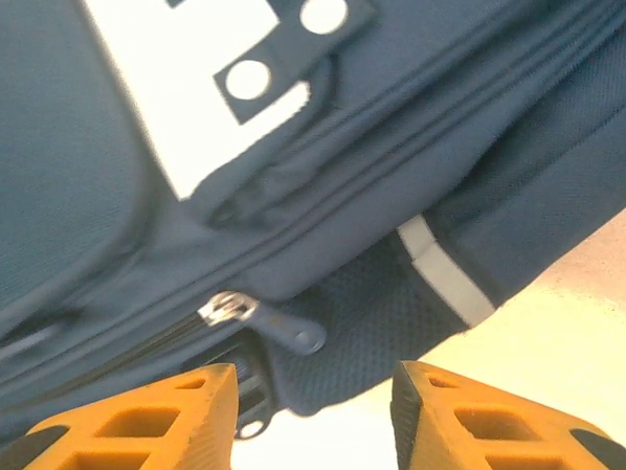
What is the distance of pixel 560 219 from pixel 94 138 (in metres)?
0.17

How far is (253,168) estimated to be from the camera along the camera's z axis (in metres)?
0.14

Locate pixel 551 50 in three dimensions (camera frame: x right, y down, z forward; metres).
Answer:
(0.076, -0.059, 0.130)

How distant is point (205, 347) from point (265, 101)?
0.09 metres

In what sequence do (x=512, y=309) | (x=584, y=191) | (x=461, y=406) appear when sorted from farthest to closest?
(x=512, y=309)
(x=584, y=191)
(x=461, y=406)

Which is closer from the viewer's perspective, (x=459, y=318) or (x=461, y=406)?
(x=461, y=406)

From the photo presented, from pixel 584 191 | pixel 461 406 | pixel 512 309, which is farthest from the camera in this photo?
pixel 512 309

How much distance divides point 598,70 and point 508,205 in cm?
5.3

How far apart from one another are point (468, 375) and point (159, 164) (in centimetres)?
16.6

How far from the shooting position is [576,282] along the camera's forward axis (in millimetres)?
187

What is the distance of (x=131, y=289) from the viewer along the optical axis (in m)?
0.15

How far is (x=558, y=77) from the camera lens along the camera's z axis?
0.13 meters

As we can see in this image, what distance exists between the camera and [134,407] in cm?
7.2

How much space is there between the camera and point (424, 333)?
143mm

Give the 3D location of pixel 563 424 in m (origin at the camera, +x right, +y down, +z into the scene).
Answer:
(0.040, 0.030, 0.065)

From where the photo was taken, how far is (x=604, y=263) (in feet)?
0.61

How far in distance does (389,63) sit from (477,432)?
10.9cm

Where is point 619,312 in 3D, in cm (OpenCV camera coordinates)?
(13.6, 3.4, 18.2)

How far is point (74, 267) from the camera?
0.15 metres

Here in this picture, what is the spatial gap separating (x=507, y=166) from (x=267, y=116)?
0.08 metres

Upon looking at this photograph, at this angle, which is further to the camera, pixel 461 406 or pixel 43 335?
pixel 43 335

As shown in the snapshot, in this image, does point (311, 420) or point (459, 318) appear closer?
point (459, 318)

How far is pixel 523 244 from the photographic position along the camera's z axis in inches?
5.19
